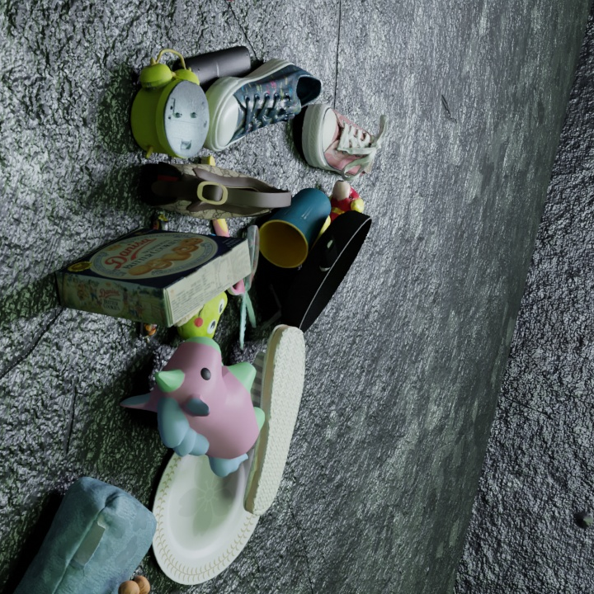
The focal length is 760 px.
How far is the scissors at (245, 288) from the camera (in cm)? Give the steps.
Opposite edges: (246, 228), (242, 348)
Actual size across the view ≈ 16.4 cm
Size in the image = √((246 − 242)² + (348 − 228)²) = 120 px
Distance from the camera = focal length × actual size ÷ size in the image = 760 × 16.4 ÷ 120 = 103.9 cm
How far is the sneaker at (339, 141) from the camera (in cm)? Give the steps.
Opposite edges: (301, 129), (381, 143)
Actual size across the view ≈ 12.6 cm
Size in the image = √((381 − 301)² + (143 − 129)²) = 81 px
Distance from the camera = focal length × actual size ÷ size in the image = 760 × 12.6 ÷ 81 = 118.2 cm
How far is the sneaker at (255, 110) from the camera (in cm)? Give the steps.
Opposite edges: (205, 140), (321, 87)
Actual size across the view ≈ 15.9 cm
Size in the image = √((321 − 205)² + (140 − 87)²) = 128 px
Distance from the camera = focal length × actual size ÷ size in the image = 760 × 15.9 ÷ 128 = 94.4 cm
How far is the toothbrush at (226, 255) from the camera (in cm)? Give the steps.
Opposite edges: (227, 237), (227, 287)
Actual size across the view ≈ 6.6 cm
Size in the image = 287 − 237 = 50 px
Distance from the camera = focal length × actual size ÷ size in the image = 760 × 6.6 ÷ 50 = 100.3 cm
